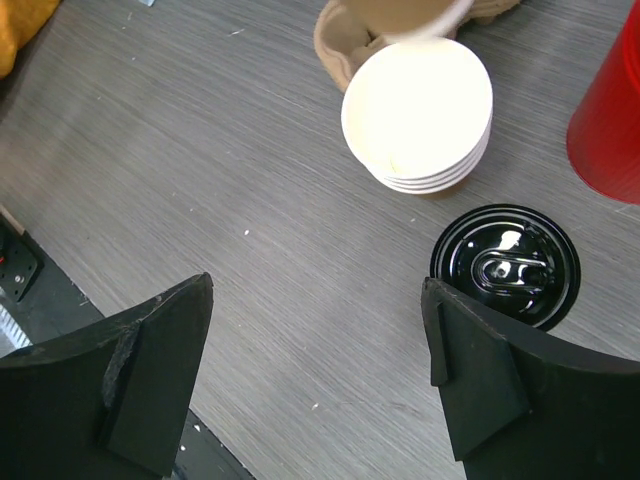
The gap between the jaw tips and the lid at 505,255 is about 0.17 m.
